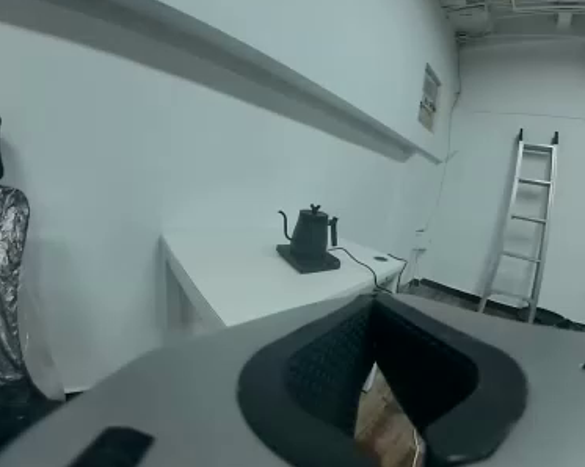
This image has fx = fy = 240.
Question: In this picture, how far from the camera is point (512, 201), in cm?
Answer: 154.4cm

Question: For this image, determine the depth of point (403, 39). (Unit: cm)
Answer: 117.0cm

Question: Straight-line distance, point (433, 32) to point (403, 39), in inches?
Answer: 27.2in

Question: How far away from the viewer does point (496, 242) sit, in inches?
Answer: 73.6in

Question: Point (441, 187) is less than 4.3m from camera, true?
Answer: Yes

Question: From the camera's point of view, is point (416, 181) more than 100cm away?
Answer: Yes

